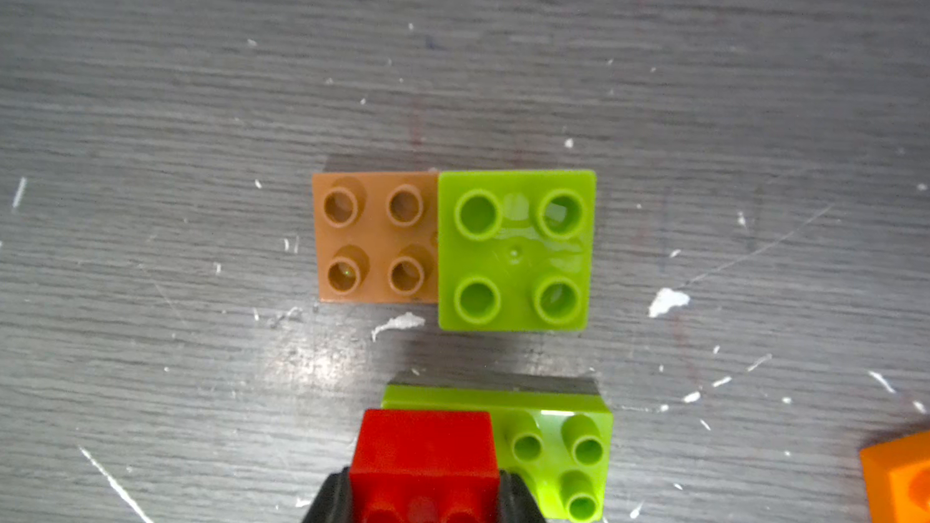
1. on the wrist cam picture how far up or down is the red brick at x=422, y=441 from where the fingers aim
Give it in centimeters.
1.0 centimeters up
2. on the wrist cam picture how far up or down is the lime green square brick at x=517, y=248 from where the fingers aim
Give it in centimeters.
5.1 centimeters up
3. on the wrist cam picture how far up or down is the tan square brick at x=374, y=237 from where the fingers aim
Give it in centimeters.
4.5 centimeters up
4. Teleop check — nudging the hand 5.3 centimeters forward, would it still be short of the tan square brick at x=374, y=237? Reply YES or NO.
NO
